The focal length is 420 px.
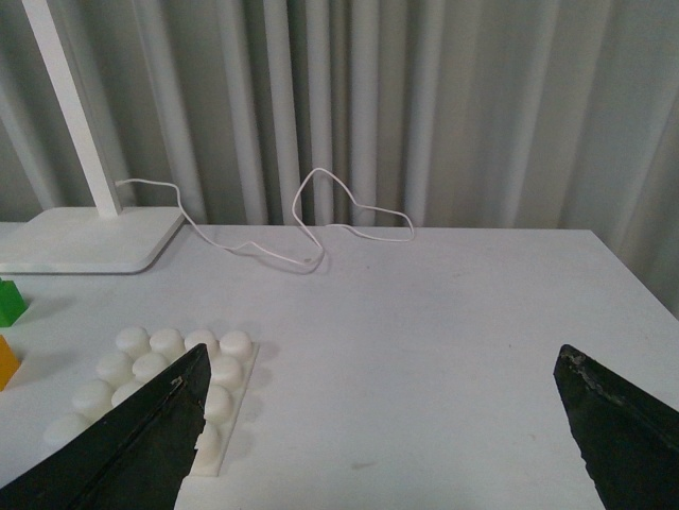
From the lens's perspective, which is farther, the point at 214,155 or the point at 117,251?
the point at 214,155

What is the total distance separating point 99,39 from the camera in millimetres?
530

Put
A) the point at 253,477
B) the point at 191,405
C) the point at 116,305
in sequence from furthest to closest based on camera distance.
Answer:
1. the point at 116,305
2. the point at 253,477
3. the point at 191,405

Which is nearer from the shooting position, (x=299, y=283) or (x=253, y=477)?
(x=253, y=477)

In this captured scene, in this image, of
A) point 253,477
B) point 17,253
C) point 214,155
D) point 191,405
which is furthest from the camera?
point 214,155

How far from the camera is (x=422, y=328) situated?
1.336ft

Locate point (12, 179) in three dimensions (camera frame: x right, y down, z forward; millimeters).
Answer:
(-498, -123, 635)

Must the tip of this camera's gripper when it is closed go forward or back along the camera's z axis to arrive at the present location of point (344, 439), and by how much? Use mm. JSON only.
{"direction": "forward", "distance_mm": 205}

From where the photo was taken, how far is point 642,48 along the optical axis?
0.497 metres

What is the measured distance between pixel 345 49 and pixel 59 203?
0.489 m

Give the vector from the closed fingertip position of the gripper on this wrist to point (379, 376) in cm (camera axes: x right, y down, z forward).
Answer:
(2.5, 7.6, 25.6)

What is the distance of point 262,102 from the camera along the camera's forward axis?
1.847 ft

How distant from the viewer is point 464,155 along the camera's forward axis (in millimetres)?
599

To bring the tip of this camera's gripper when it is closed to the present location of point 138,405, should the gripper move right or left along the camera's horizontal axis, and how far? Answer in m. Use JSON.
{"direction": "left", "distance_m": 0.044}

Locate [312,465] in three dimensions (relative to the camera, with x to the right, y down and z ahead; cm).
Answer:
(-1.9, 14.1, 28.8)

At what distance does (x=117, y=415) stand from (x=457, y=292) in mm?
419

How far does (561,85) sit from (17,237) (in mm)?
731

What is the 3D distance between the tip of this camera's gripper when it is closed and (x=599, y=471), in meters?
0.052

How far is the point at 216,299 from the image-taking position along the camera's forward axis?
0.454 m

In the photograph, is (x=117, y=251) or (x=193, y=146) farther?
(x=193, y=146)

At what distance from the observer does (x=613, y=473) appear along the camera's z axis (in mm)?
81

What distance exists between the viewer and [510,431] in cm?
30.8

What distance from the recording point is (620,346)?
383 millimetres

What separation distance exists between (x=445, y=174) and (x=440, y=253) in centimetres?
13.7

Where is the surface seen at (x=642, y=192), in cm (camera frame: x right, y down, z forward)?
(40.0, -8.9, 55.3)

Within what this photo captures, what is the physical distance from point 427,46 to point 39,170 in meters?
0.567

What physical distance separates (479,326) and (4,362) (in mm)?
423
